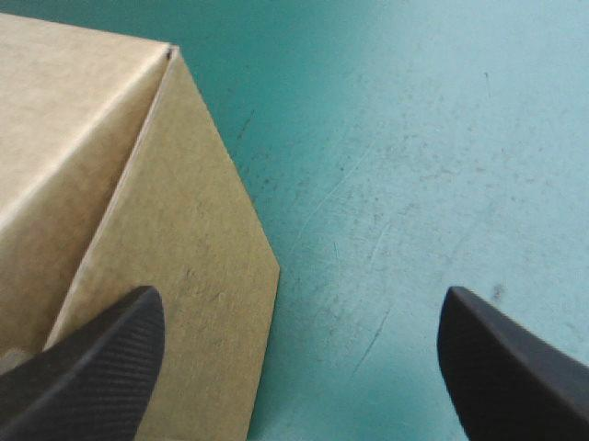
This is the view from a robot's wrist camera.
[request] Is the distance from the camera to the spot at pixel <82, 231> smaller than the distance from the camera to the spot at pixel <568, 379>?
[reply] No
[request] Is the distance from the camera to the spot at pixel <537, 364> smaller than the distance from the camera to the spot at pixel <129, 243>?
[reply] Yes
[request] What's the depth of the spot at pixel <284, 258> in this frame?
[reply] Around 11.5 inches.
